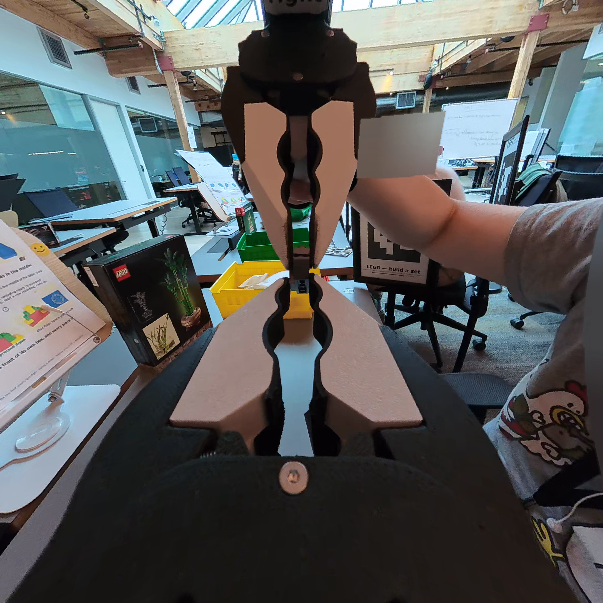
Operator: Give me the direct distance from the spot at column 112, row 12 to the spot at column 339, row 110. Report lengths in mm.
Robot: 6239
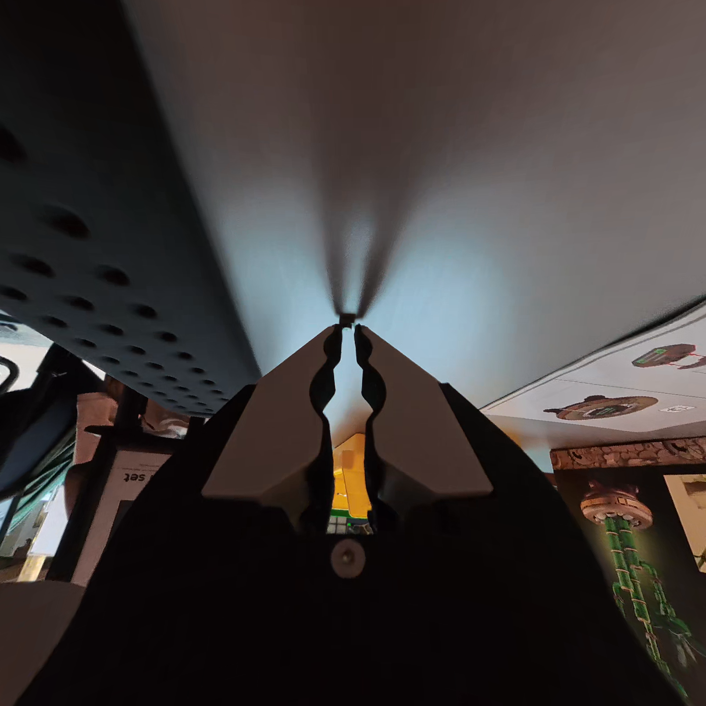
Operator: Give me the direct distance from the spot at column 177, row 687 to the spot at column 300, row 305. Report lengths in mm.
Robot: 125
